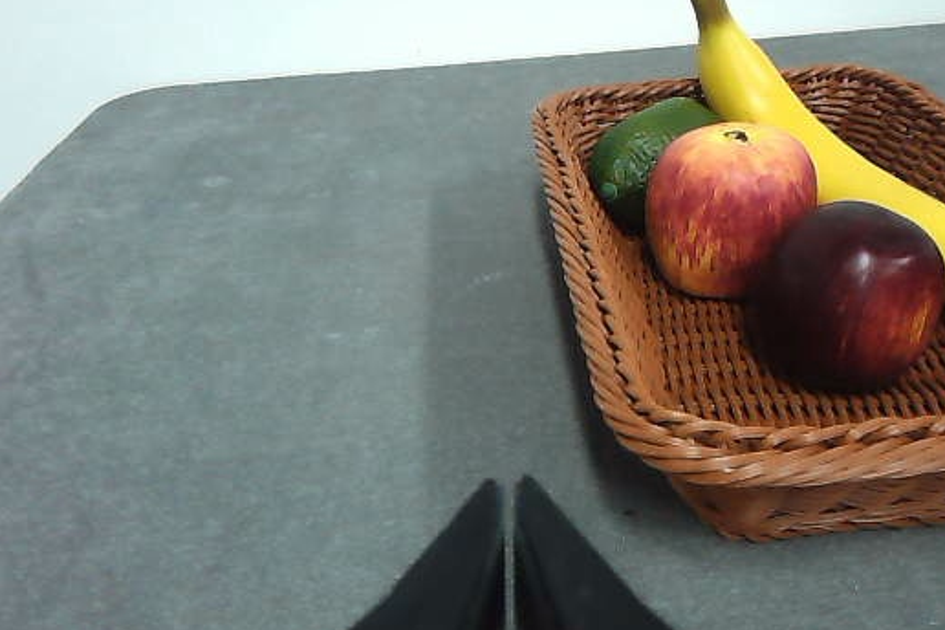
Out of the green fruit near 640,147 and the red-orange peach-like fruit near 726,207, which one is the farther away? the green fruit
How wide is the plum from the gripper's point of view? around 5.9 centimeters
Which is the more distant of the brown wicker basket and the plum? the plum
